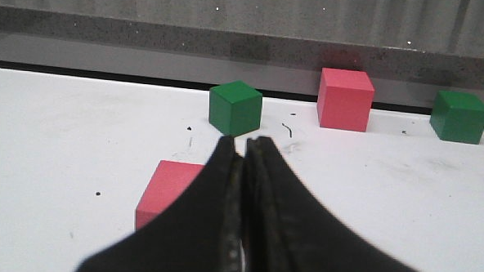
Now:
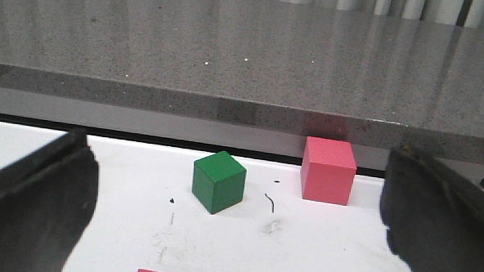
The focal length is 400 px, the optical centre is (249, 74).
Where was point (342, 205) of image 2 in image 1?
[360, 131]
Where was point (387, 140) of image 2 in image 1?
[403, 69]
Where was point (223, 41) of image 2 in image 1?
out of view
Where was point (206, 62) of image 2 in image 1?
[216, 8]
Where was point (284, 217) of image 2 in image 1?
[303, 141]
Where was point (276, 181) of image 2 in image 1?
[293, 114]
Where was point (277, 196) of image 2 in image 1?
[294, 125]
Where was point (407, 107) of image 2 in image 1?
[423, 39]
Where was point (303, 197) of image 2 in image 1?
[321, 125]
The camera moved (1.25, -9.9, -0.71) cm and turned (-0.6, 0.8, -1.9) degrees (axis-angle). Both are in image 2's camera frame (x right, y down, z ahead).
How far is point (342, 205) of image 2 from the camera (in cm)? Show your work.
In image 1: (360, 131)
Lens distortion: small
Corrected for the turn = (360, 131) rotated by (0.6, -0.8, 1.9) degrees = (352, 130)
Parallax in y = 130 - 205 = -75 px
Pixels from centre = 130 - 74 = 56 px
Depth = (focal length * move down - pixels from centre * move ahead) / parallax = (400 * (-9.9) - 56 * (-0.71)) / (-75) = (-3960 - (-39.76)) / (-75) = -3920.24 / (-75) = 52.3 cm
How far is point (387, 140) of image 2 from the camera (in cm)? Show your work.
In image 1: (403, 69)
Lens distortion: small
Corrected for the turn = (403, 69) rotated by (0.6, -0.8, 1.9) degrees = (397, 70)
Parallax in y = 70 - 140 = -70 px
Pixels from centre = 70 - 74 = -4 px
Depth = (focal length * move down - pixels from centre * move ahead) / parallax = (400 * (-9.9) - (-4) * (-0.71)) / (-70) = (-3960 - 2.84) / (-70) = -3962.84 / (-70) = 56.6 cm
